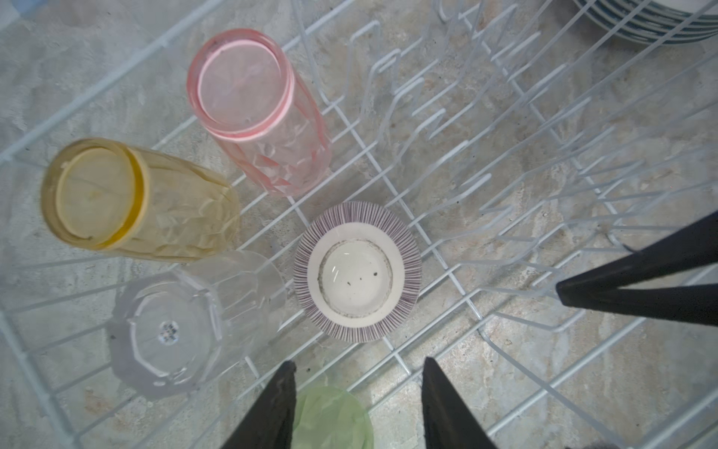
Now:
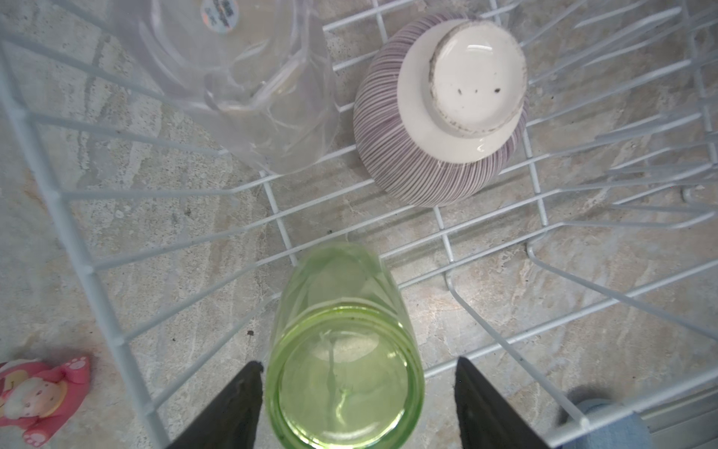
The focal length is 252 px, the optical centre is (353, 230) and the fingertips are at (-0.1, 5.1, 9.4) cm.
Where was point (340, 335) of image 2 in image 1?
out of view
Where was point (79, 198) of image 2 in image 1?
[122, 406]
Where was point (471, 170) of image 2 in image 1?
[381, 324]
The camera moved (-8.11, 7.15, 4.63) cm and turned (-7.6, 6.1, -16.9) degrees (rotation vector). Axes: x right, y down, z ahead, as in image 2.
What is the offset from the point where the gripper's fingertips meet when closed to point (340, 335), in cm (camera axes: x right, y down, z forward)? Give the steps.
Same point in image 1: out of view, so can't triangulate
Estimated depth ≈ 9.7 cm
Right of the camera ≈ -0.5 cm
Down from the camera ≈ 3.8 cm
From the fingertips = (right, down, depth) − fingertips = (-0.5, 3.8, 9.7) − (-0.1, 5.1, 9.4) = (-0.4, -1.3, 0.3) cm
Between the fingers? maybe
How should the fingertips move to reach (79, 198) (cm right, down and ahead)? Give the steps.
Same point in image 1: (122, 406)
Lens distortion: small, but non-square pixels can throw off triangulation
Estimated depth ≈ 18.5 cm
Right of the camera ≈ -20.2 cm
Down from the camera ≈ -2.2 cm
From the fingertips = (right, down, depth) − fingertips = (-20.2, -2.2, 18.5) − (-0.1, 5.1, 9.4) = (-20.1, -7.3, 9.1) cm
Between the fingers? no
